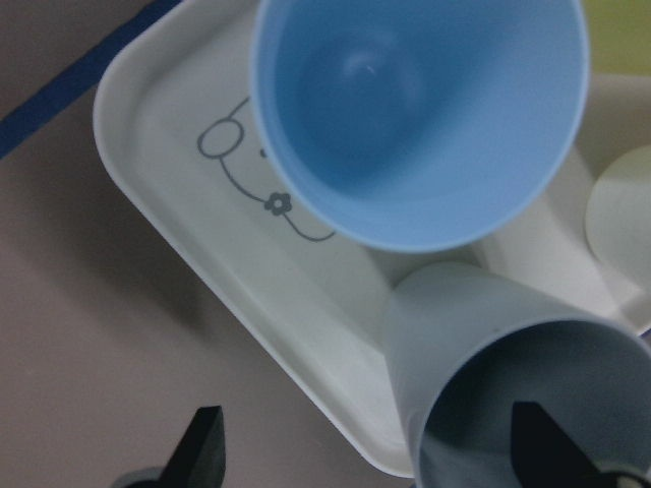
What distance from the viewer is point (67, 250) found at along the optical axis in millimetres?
175

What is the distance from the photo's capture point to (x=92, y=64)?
0.16m

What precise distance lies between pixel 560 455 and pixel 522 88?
89mm

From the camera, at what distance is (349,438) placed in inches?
7.94

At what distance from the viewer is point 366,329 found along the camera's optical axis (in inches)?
7.79

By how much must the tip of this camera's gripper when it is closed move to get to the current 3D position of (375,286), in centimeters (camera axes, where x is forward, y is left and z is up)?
(3.3, -0.7, 4.1)

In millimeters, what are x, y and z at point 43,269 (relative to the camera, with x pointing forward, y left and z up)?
(175, 107, -10)

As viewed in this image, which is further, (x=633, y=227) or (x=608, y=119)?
(x=608, y=119)

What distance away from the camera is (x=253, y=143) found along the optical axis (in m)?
0.17

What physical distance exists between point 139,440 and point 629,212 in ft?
0.70

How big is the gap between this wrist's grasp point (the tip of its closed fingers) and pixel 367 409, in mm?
49

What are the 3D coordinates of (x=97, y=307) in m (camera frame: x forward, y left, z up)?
(0.182, 0.090, -0.025)

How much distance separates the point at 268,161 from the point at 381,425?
12.6cm

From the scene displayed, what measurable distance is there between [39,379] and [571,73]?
0.21 metres

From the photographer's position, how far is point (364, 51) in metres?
0.16

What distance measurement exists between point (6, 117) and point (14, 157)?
0.045 feet

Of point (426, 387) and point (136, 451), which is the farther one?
point (136, 451)

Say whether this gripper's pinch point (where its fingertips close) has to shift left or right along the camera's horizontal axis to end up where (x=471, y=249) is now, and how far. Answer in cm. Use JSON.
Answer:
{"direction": "right", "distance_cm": 4.7}

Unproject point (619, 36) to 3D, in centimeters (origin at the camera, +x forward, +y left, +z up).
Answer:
(17.0, -10.5, 7.5)

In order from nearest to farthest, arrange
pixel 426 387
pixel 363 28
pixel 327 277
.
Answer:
pixel 426 387, pixel 363 28, pixel 327 277

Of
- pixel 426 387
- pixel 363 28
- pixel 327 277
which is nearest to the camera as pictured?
pixel 426 387

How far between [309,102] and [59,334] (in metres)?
0.13

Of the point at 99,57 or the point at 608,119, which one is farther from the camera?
the point at 608,119

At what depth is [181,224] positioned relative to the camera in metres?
0.17

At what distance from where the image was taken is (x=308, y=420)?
0.21 m

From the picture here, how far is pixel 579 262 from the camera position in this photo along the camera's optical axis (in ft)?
0.67

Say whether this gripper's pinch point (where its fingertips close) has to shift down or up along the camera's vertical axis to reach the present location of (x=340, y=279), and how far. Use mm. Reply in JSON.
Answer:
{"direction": "up", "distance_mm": 44}
